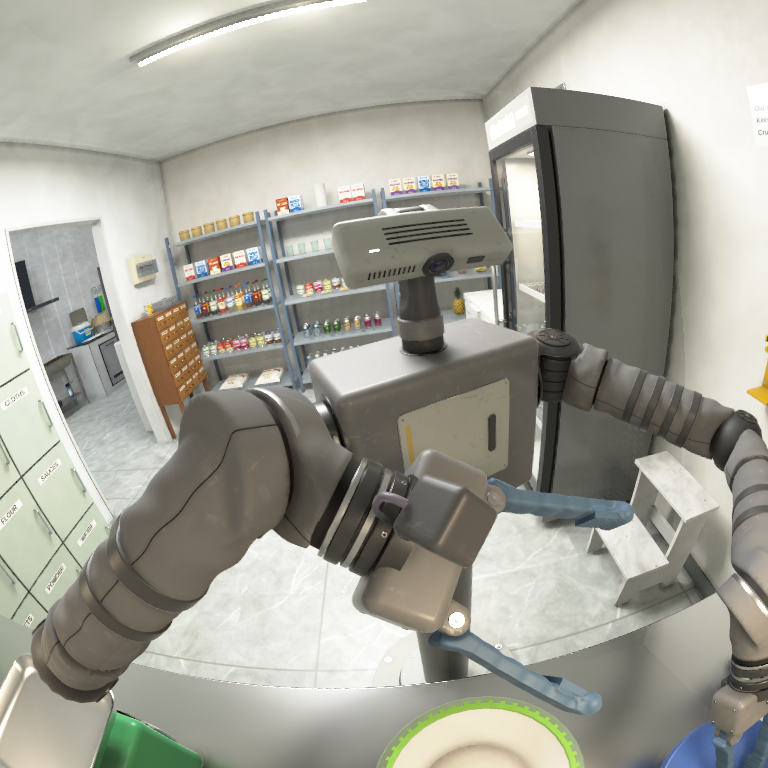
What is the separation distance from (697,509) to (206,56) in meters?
3.148

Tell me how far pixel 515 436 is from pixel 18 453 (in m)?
2.058

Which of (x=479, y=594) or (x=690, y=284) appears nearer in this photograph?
(x=690, y=284)

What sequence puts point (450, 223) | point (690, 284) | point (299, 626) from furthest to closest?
point (299, 626), point (690, 284), point (450, 223)

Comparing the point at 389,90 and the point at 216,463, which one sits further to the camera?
the point at 389,90

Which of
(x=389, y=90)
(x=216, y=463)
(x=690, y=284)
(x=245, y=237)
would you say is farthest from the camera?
(x=245, y=237)

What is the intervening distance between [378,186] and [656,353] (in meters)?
2.932

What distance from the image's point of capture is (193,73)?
156.4cm

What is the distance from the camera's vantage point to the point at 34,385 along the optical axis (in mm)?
1374

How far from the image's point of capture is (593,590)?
1.337m

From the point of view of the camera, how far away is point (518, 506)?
226mm

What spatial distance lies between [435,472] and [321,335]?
353.7cm

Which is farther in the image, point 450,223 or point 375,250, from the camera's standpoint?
point 450,223

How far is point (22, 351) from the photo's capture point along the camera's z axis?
1.284m

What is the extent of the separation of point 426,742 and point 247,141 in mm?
4225

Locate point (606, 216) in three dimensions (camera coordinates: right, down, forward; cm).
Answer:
(82.3, -62.0, 116.0)

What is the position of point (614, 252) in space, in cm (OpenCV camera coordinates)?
(87.5, -49.9, 121.5)

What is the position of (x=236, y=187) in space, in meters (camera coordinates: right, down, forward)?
(-1.478, -1.968, 3.300)

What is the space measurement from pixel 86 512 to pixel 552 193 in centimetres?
269.3

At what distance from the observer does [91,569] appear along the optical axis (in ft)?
0.592

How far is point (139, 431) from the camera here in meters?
3.453

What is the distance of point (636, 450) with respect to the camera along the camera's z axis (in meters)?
1.590

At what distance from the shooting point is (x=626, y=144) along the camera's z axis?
3.406ft
